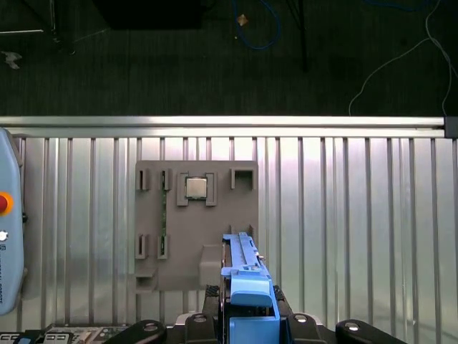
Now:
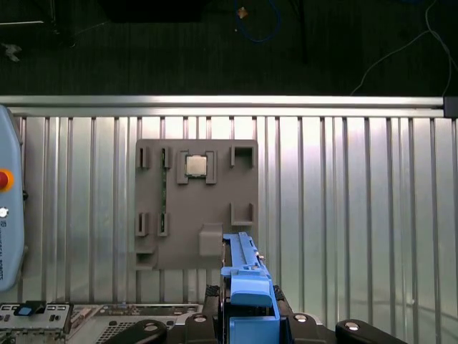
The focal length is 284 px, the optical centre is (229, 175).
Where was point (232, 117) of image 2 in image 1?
[232, 138]
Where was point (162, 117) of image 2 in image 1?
[161, 138]
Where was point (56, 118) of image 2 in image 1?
[56, 139]
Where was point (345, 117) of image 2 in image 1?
[345, 138]
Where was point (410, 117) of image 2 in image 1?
[411, 138]
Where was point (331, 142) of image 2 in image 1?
[332, 162]
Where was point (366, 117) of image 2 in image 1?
[367, 138]
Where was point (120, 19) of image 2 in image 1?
[120, 27]
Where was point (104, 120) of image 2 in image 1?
[103, 141]
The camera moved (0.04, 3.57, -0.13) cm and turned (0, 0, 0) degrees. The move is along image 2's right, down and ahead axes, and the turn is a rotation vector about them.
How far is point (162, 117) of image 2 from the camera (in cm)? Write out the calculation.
Match in image 1: (161, 138)
Lens distortion: small
Corrected for the turn = (161, 138) rotated by (0, 0, 0) degrees = (161, 138)
Disparity in y = 138 - 117 = 21 px
Pixels from centre = 138 - 175 = -37 px
Depth = (focal length * move down - pixels from centre * move ahead) / disparity = (284 * 3.57 - (-37) * (-0.13)) / 21 = (1013.88 - 4.81) / 21 = 1009.07 / 21 = 48.1 cm
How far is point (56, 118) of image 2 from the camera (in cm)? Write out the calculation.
Match in image 1: (56, 139)
Lens distortion: small
Corrected for the turn = (56, 139) rotated by (0, 0, 0) degrees = (56, 139)
Disparity in y = 139 - 118 = 21 px
Pixels from centre = 139 - 175 = -36 px
Depth = (focal length * move down - pixels from centre * move ahead) / disparity = (284 * 3.57 - (-36) * (-0.13)) / 21 = (1013.88 - 4.68) / 21 = 1009.2 / 21 = 48.1 cm
